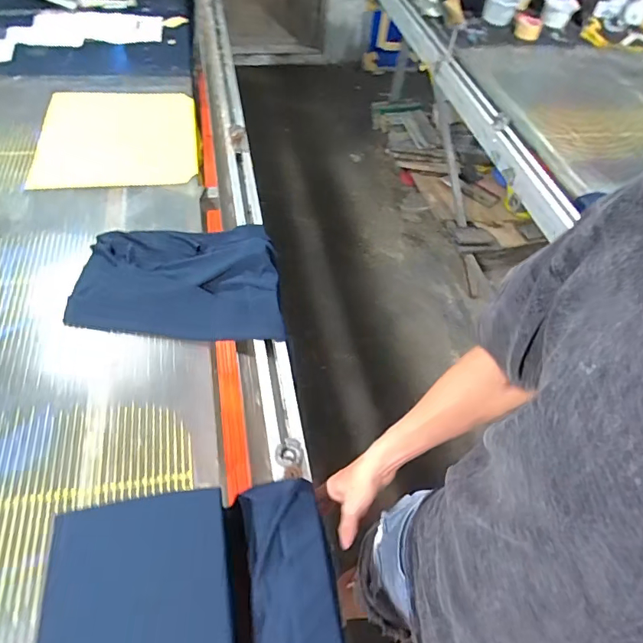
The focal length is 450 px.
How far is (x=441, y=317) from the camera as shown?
201.1 centimetres

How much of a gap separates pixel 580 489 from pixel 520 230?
219.3cm

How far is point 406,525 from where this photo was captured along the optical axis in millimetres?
631

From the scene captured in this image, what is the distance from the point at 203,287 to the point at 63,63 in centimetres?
91.0

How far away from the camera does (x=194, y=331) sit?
2.483ft

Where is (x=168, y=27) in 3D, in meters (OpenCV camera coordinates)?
(-0.484, -0.930, 1.437)

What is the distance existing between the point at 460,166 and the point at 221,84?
1625 mm

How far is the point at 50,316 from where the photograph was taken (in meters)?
0.746

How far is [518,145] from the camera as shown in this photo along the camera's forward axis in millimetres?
1276

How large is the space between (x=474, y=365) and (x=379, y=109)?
2.170 m

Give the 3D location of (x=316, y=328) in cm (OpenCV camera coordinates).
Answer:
(-2.0, 3.0, 186.5)

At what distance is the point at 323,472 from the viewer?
1641 mm

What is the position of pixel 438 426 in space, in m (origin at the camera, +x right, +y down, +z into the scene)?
(0.145, 0.131, 0.565)

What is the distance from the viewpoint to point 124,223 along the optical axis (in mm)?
908

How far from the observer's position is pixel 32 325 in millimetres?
745

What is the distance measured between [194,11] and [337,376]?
1.352 meters

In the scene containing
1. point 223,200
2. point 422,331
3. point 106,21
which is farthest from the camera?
point 422,331

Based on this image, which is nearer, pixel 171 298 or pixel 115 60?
pixel 171 298

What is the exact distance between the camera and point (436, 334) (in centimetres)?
192.3

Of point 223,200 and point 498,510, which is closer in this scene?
point 498,510

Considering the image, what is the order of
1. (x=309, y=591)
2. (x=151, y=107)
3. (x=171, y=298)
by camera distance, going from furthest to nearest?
(x=151, y=107)
(x=171, y=298)
(x=309, y=591)

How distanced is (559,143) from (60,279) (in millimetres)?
1385

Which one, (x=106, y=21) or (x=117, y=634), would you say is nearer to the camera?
(x=117, y=634)
